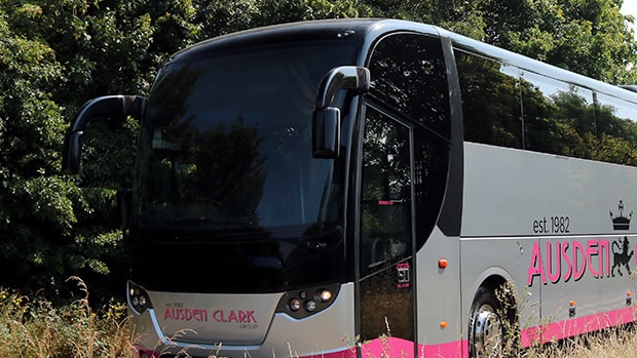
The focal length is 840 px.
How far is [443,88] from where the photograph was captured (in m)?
8.35

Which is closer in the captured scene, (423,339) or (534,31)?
(423,339)

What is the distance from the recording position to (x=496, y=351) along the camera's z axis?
8452 mm

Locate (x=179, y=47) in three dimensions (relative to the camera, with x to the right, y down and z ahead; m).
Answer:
(-2.54, -2.41, 15.86)

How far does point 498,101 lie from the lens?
9.27 meters

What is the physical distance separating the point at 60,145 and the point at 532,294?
308 inches

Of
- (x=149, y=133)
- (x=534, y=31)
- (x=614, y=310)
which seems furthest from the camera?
(x=534, y=31)

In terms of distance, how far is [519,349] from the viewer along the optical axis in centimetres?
689

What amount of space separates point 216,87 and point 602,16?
2035 cm

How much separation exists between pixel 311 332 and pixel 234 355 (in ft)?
2.36

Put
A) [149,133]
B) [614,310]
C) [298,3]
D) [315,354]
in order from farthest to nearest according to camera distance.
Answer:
[298,3] > [614,310] > [149,133] > [315,354]

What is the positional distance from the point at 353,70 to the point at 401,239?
65.1 inches

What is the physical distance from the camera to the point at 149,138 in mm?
8019

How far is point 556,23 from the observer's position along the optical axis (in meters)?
23.7

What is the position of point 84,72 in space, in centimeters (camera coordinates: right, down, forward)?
(-382, -175, 1431)

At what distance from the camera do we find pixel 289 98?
7.34m

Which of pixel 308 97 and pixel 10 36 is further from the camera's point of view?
pixel 10 36

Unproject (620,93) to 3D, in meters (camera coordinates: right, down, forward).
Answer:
(4.47, -1.27, 12.17)

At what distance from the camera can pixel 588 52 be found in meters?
23.4

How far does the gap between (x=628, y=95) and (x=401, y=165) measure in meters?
6.29

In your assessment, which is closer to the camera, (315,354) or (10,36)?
(315,354)

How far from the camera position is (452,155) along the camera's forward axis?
8.24 m

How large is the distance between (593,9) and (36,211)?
18.4 meters
